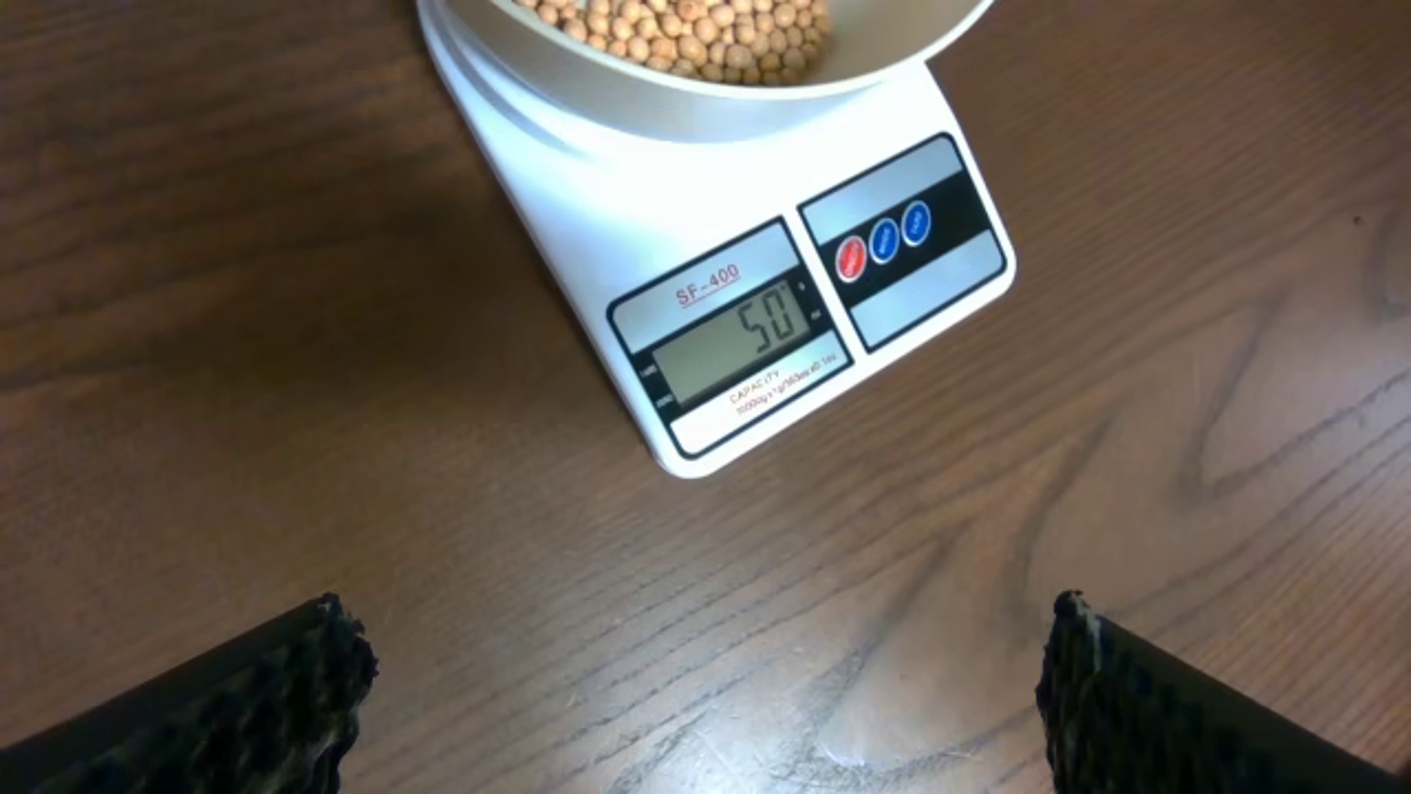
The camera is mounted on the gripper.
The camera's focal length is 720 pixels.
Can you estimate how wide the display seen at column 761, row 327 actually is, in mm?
Around 19 mm, I'd say.
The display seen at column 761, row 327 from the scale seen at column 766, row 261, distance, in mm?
About 22 mm apart.
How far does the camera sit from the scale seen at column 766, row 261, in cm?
23.2 cm.
